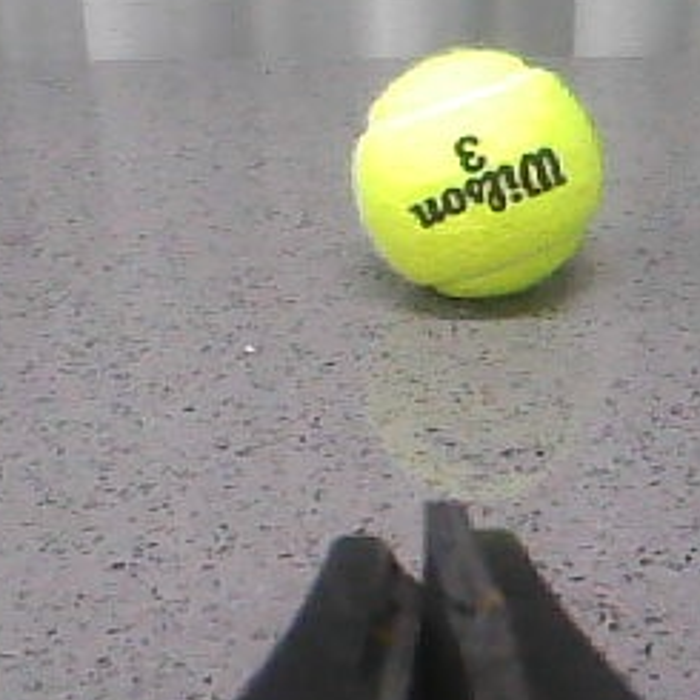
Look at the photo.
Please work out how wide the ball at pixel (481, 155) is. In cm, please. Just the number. 6.5
